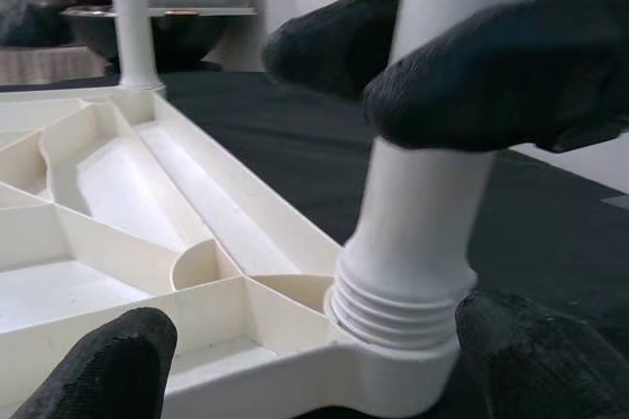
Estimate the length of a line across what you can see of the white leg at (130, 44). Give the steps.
Actual size ~ 3.8 cm
Endpoints: (118, 46), (152, 43)
Apparent size = sqrt((152 - 118)**2 + (46 - 43)**2) = 34 px
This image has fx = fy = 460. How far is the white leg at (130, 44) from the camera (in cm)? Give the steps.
Distance = focal length * actual size / apparent size = 460 * 3.8 / 34 = 51.4 cm
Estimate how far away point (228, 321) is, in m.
0.21
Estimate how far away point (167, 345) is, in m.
0.09
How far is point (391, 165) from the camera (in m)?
0.15
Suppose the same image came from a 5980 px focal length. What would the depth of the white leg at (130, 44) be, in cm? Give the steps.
Distance = focal length * actual size / apparent size = 5980 * 3.8 / 34 = 668.4 cm
